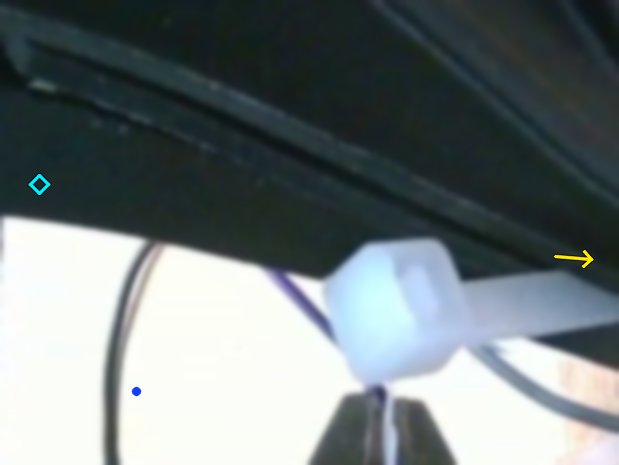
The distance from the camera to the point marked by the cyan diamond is 7.3 centimeters.
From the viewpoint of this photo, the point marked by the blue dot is 23.3 centimeters away.
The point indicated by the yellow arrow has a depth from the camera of 6.9 centimeters.
